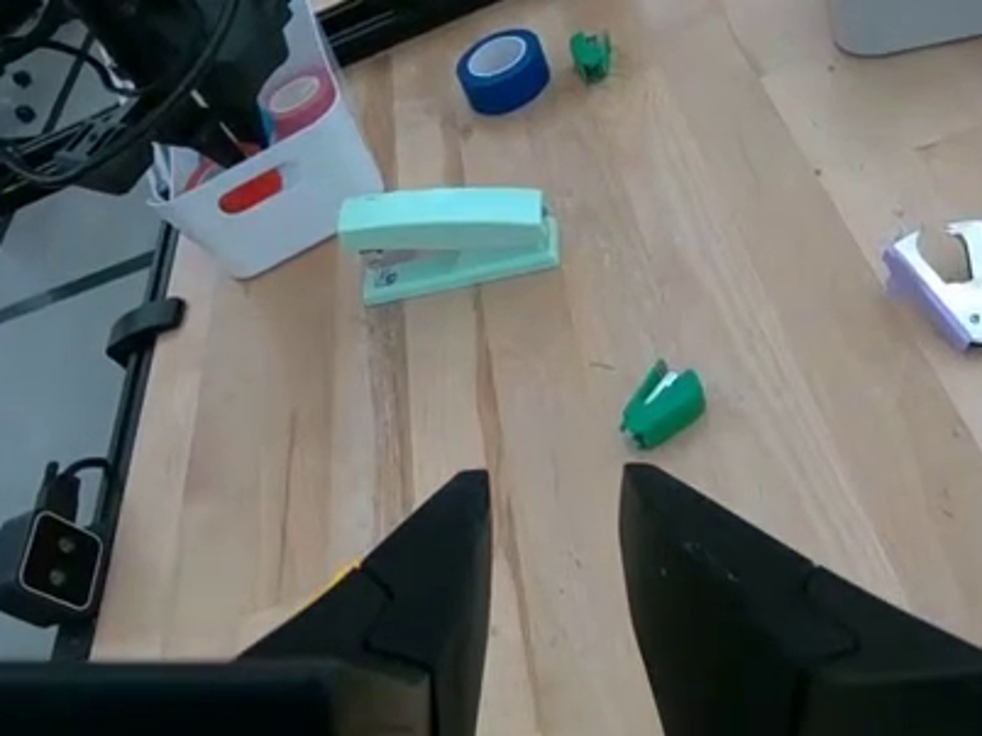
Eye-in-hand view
To pass between the mint-green stapler near (x=440, y=238) and the purple staple remover near (x=968, y=304) without going around either, which side of the mint-green stapler near (x=440, y=238) should the fingers skim past, right or left?
=> right
Suppose the arm on whichever side of the frame is closer handles the purple staple remover near (x=968, y=304). Is that the right-side arm?
=> yes
